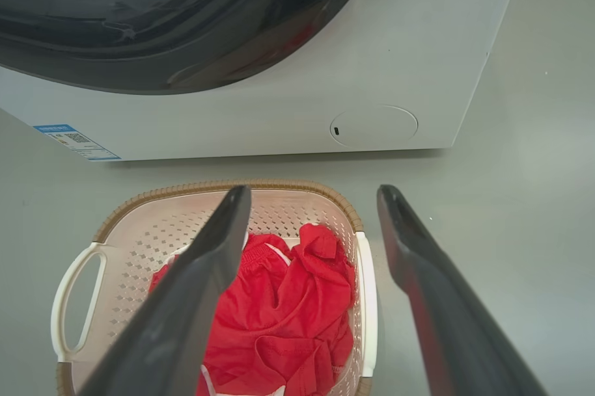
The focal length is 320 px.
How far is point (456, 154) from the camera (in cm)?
47.1
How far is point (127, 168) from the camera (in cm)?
61.7
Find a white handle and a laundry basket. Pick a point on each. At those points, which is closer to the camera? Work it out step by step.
White handle: at (66, 352), depth ≈ 29.2 cm
Laundry basket: at (152, 225), depth ≈ 38.5 cm
Compare the depths: 29.2 < 38.5
Closer: white handle
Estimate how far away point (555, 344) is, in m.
0.347
